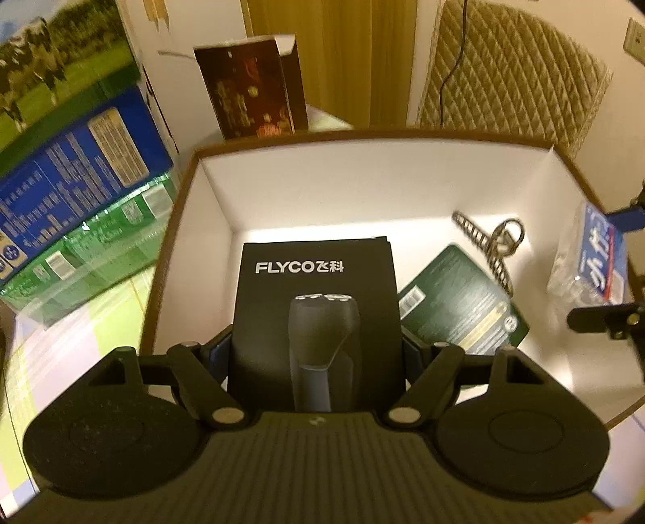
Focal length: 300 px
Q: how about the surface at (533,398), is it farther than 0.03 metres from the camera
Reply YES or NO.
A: YES
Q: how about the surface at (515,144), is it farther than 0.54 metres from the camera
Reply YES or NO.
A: NO
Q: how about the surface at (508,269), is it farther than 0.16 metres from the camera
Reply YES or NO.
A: YES
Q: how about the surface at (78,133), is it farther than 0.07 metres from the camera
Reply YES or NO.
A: YES
